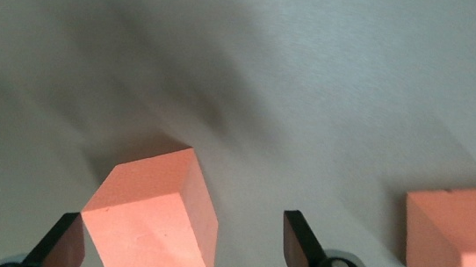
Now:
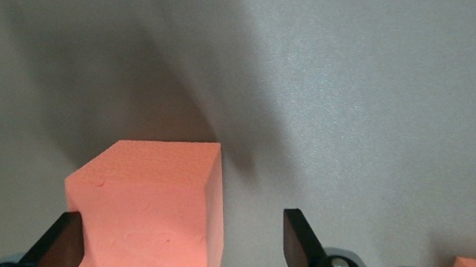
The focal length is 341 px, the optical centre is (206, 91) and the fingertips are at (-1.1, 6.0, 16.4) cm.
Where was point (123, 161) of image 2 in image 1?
[120, 184]
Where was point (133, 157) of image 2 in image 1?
[128, 179]
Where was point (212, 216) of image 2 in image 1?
[195, 207]
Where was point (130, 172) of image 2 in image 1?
[126, 193]
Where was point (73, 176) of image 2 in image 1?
[85, 208]
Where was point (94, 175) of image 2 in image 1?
[100, 203]
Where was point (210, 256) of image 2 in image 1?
[200, 237]
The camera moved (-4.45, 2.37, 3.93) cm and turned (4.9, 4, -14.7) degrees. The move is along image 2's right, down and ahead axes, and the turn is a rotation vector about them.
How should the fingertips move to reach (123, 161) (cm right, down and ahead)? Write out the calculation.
Match in image 1: (120, 184)
Lens distortion: small
Corrected for the turn = (120, 184) rotated by (-4.9, -4, 14.7) degrees = (66, 189)
Parallax in x = 66 − 123 = -57 px
Pixels from centre = 66 − 206 = -140 px
Depth = (focal length × move right − pixels from centre × move ahead) / parallax = (341 × (-4.45) − (-140) × 3.93) / (-57) = (-1517.45 − (-550.2)) / (-57) = -967.25 / (-57) = 17.0 cm
Right of the camera = (x − centre x) × depth / focal length = (123 − 206) × 17.0 / 341 = -4.1 cm
Down from the camera = (y − centre y) × depth / focal length = (161 − 91) × 17.0 / 341 = 3.5 cm
Offset = (right, down, depth) − fingertips = (-4.1, 3.5, 17.0) − (-1.1, 6.0, 16.4) = (-3.0, -2.5, 0.6) cm
Between the fingers? no
